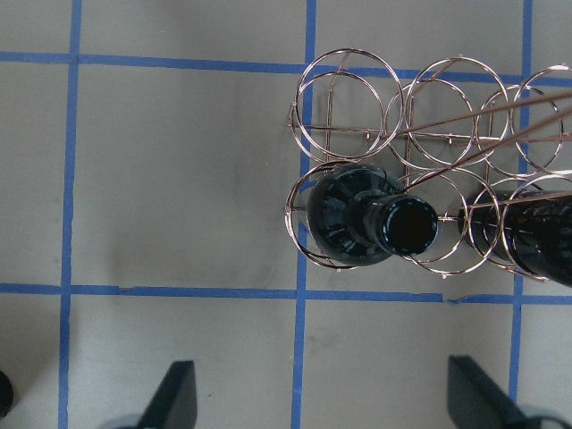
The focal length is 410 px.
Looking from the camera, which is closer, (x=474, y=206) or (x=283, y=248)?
(x=474, y=206)

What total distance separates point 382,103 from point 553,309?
11.61 inches

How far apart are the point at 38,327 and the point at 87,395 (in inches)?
3.43

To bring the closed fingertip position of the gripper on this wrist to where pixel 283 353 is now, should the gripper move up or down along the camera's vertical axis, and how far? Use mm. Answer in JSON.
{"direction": "down", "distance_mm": 91}

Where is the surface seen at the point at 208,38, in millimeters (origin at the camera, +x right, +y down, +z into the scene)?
(-86, -180, 428)

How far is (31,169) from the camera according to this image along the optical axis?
424 mm

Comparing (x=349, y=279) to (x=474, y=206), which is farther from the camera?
(x=349, y=279)

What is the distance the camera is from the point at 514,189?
445 mm

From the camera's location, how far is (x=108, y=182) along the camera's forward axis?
428 mm

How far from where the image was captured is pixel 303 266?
0.439m

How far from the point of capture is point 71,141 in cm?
42.5

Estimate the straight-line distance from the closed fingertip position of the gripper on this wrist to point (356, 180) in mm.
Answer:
139

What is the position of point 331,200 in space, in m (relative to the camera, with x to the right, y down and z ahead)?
(0.026, -0.007, 0.270)

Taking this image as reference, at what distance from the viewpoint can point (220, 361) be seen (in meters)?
0.437

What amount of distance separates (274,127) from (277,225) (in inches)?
4.08

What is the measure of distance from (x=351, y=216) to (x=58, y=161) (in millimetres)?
334

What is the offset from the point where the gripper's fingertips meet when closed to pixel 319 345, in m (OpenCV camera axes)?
(0.019, 0.083, 0.282)

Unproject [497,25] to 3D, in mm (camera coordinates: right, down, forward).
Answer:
(222, -201, 442)

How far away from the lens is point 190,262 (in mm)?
434

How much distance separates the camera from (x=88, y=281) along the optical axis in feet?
1.408

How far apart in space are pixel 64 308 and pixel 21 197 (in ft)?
0.407

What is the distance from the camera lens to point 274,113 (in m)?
0.434

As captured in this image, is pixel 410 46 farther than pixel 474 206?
Yes

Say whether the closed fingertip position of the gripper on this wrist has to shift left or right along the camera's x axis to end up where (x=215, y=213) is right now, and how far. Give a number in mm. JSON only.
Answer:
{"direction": "left", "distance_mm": 90}

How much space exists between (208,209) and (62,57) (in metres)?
0.216
